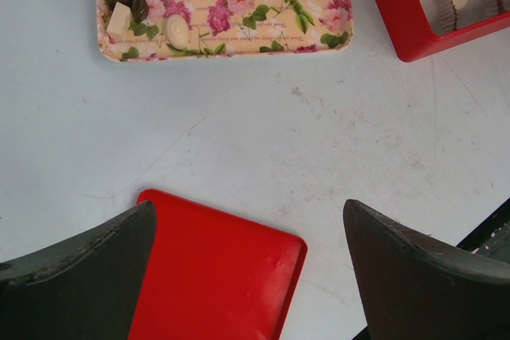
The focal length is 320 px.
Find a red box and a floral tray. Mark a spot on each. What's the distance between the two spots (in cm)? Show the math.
Red box: pixel (419, 44), depth ≈ 35.4 cm
Floral tray: pixel (246, 21), depth ≈ 38.2 cm
Difference across the image ≈ 19.8 cm
Depth difference = 38.2 - 35.4 = 2.8 cm
Total distance = √(difference across the image² + depth difference²) = √(19.8² + 2.8²) = 20.0 cm
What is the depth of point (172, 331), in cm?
35.8
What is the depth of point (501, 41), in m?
0.403
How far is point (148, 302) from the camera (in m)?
0.358
